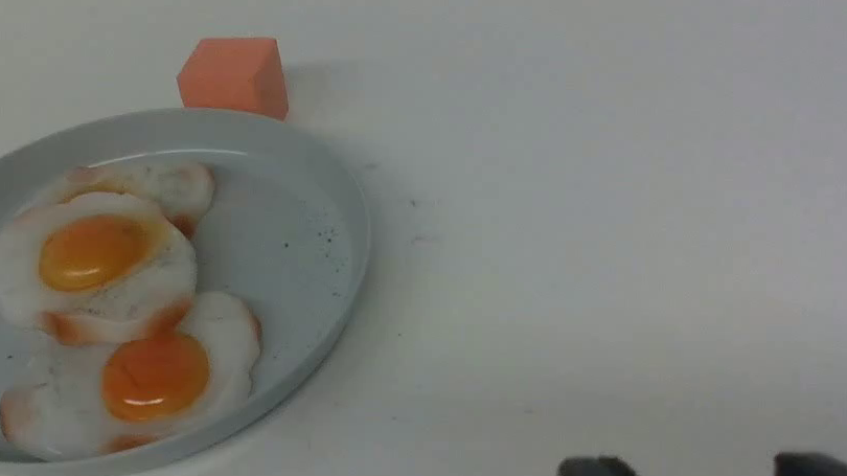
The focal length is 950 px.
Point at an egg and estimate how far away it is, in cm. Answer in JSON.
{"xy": [100, 399], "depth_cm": 30.3}
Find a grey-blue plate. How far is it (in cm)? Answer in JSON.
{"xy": [281, 239], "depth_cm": 35.6}
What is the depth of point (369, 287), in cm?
33.5
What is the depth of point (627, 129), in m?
0.376
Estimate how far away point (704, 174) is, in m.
0.348
